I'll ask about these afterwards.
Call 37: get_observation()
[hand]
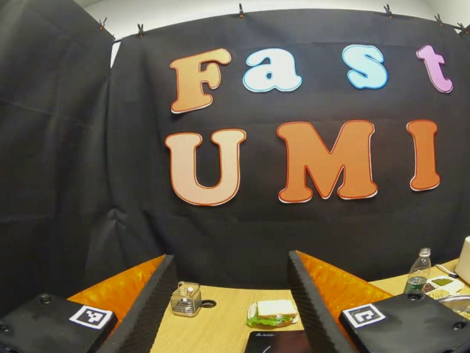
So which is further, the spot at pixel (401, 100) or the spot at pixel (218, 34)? The spot at pixel (218, 34).
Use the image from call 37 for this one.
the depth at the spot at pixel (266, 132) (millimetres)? 830 mm.
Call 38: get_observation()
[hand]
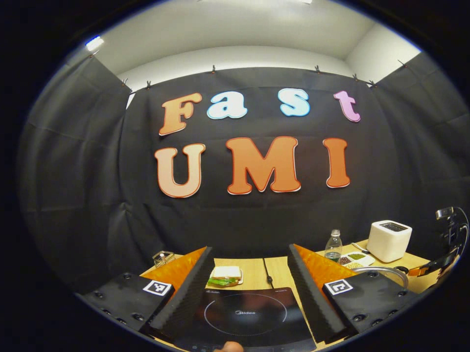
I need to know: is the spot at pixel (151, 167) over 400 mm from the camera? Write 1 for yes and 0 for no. 1
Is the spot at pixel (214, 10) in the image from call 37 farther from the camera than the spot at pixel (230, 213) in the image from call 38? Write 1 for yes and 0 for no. 1
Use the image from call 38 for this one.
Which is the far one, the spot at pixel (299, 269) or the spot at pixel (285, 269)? The spot at pixel (285, 269).
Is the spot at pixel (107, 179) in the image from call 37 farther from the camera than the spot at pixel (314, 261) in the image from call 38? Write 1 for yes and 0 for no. 1
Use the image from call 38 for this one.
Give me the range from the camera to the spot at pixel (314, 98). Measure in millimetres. 767 mm.
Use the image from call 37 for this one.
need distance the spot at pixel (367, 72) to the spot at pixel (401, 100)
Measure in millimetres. 195 mm.
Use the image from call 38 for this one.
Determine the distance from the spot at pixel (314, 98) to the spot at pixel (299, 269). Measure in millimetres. 1024 mm.
